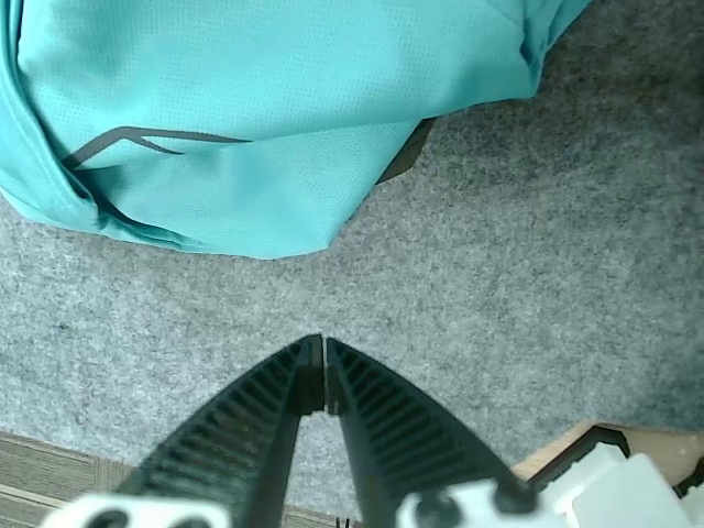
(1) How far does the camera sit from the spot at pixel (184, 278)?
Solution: 247 millimetres.
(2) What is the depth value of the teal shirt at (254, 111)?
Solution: 157 millimetres.
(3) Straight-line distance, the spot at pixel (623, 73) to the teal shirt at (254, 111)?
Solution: 145 millimetres.
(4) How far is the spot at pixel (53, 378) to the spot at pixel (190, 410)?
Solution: 79 millimetres.
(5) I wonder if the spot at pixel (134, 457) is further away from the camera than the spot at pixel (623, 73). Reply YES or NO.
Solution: YES.
